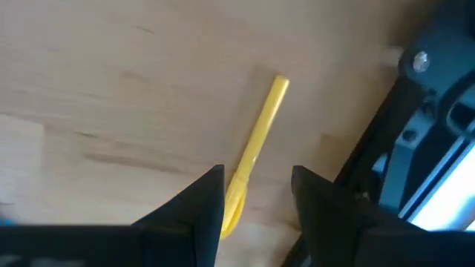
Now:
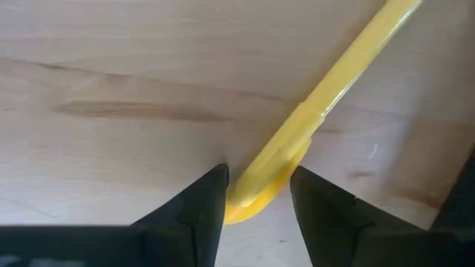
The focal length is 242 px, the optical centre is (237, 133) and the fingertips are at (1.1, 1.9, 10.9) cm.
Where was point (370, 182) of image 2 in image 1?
[263, 213]
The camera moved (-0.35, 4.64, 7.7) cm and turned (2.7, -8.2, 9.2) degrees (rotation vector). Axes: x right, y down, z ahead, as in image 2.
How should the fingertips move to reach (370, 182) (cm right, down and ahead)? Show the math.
Match in image 1: (263, 213)
Lens distortion: small
Without the rotation = (263, 213) rotated by (-2.7, 8.2, -9.2) degrees = (314, 220)
Parallax in x = 314 - 370 = -56 px
Pixels from centre = 314 - 237 = 77 px
Depth = (focal length * move right - pixels from centre * move ahead) / parallax = (242 * (-0.35) - 77 * 7.7) / (-56) = (-84.7 - 592.9) / (-56) = -677.6 / (-56) = 12.1 cm
Right of the camera = (x - centre x) * depth / focal length = (370 - 237) * 12.1 / 242 = 6.6 cm
Down from the camera = (y - centre y) * depth / focal length = (182 - 133) * 12.1 / 242 = 2.4 cm
From the fingertips = (right, down, depth) - fingertips = (6.6, 2.4, 12.1) - (1.1, 1.9, 10.9) = (5.5, 0.5, 1.2) cm
Between the fingers? no
